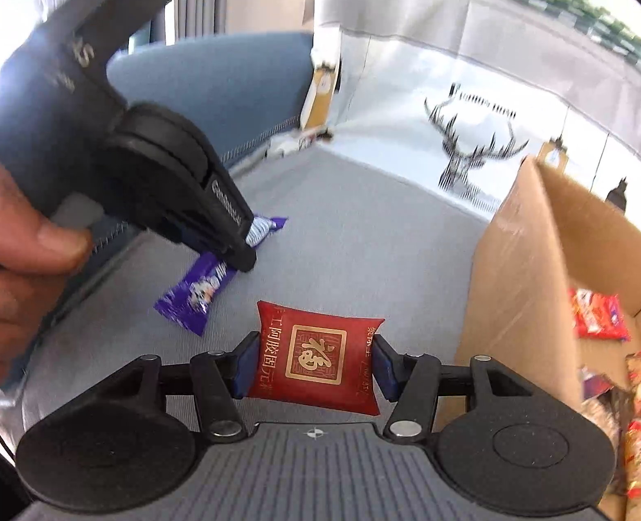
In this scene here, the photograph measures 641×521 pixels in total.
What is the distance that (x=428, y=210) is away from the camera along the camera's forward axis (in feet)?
1.200

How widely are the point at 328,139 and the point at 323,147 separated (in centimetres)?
4.6

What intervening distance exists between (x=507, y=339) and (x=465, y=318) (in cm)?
10.7

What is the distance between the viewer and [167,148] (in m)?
0.089

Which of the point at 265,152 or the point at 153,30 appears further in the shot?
the point at 153,30

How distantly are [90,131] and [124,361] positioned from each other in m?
0.171

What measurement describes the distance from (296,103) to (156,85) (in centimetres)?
25.2

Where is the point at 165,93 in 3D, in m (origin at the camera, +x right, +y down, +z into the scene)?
(-0.139, -0.152, 0.220)

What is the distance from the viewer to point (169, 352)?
0.194m

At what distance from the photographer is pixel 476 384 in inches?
2.82

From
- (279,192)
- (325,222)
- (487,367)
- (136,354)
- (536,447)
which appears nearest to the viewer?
(536,447)

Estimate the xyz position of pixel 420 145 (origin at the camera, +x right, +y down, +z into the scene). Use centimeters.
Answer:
(16.5, -19.0, 46.4)

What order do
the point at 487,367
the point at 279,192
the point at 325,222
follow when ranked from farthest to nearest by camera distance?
the point at 279,192, the point at 325,222, the point at 487,367

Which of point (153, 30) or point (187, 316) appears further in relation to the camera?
point (153, 30)

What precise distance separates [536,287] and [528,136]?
417 millimetres

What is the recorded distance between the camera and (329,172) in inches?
15.59

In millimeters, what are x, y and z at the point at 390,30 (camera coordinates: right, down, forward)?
(125, -408, 419)

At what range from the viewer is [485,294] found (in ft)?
0.737

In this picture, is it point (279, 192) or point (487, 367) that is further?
point (279, 192)

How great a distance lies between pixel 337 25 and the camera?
405 millimetres

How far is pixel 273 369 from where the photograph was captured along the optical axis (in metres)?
0.126

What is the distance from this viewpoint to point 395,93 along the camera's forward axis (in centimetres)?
46.4

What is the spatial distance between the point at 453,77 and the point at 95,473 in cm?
59.0
